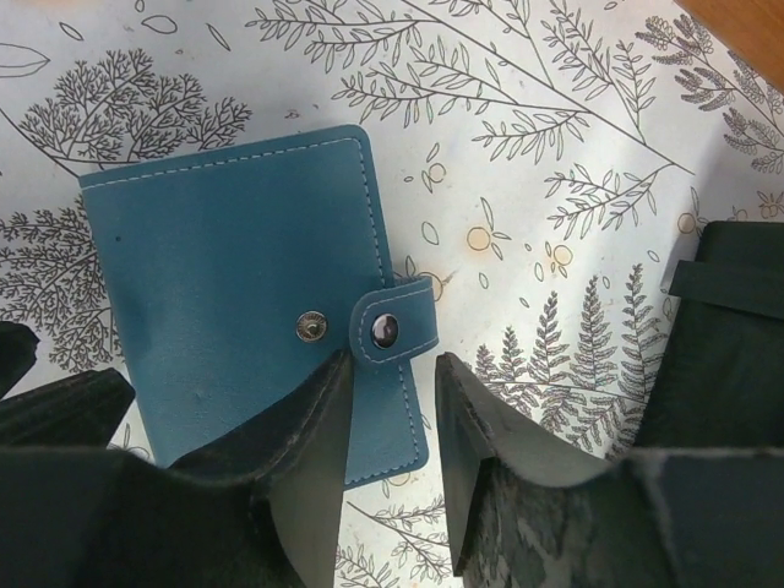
- the flower-patterned table covering located at [580, 134] sideways correction (millimeters): right 65
- fingers to the flower-patterned table covering located at [580, 134] forward along the tool axis (millimeters): 81
